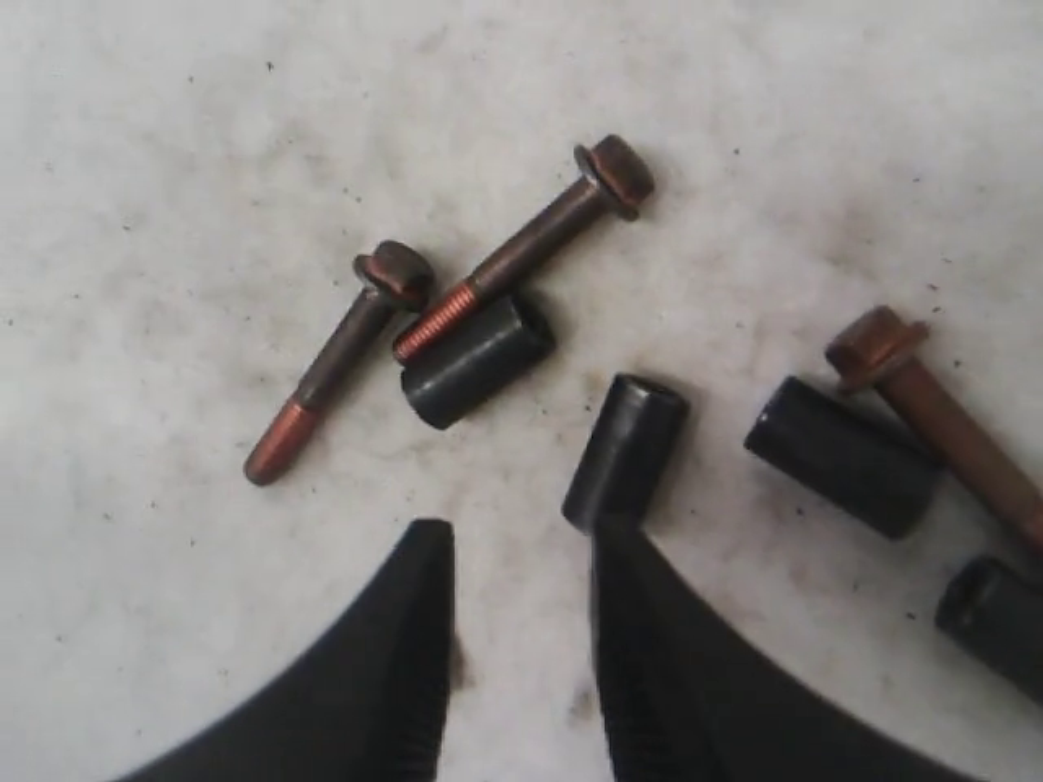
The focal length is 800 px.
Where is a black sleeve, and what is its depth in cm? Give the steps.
Location: (623, 452)
Edge pixels: (587, 444), (661, 474)
Span in the image = √((661 − 587)² + (474 − 444)²) = 80 px
Actual span ≈ 1.7 cm
Depth = focal length × actual span / span in the image = 800 × 1.7 / 80 = 17.0 cm
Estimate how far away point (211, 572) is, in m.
0.221
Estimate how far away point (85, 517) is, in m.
0.234
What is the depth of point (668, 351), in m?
0.178
